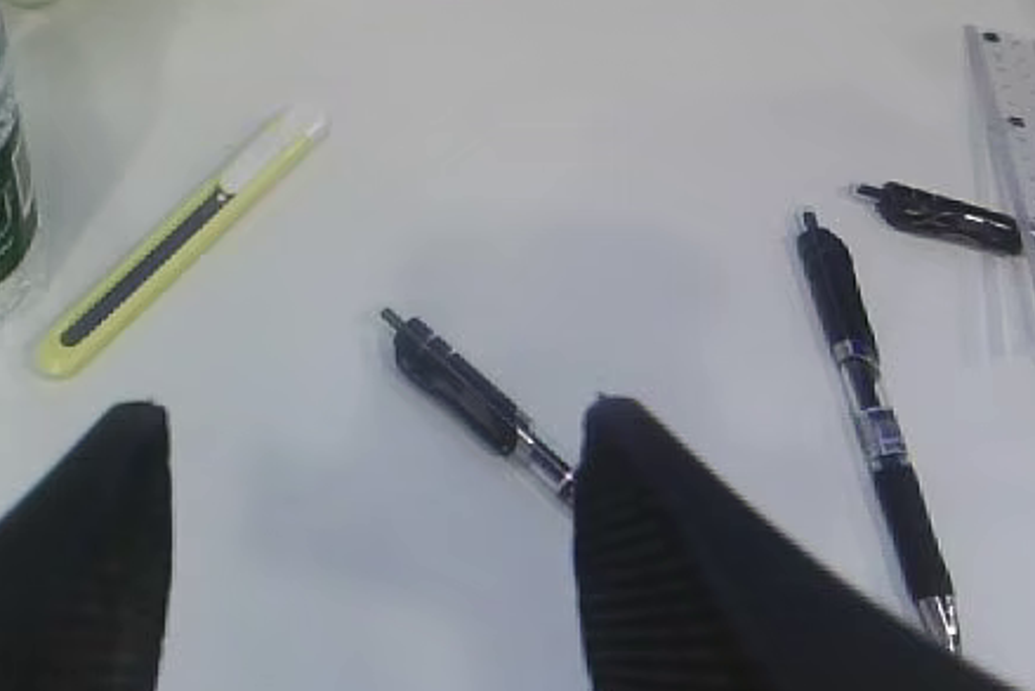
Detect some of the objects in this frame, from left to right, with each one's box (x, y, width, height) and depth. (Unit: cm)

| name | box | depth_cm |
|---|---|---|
| yellow utility knife | [35, 106, 293, 271] | 37.9 |
| black pen | [382, 309, 193, 198] | 35.8 |
| black pen | [797, 210, 163, 443] | 39.5 |

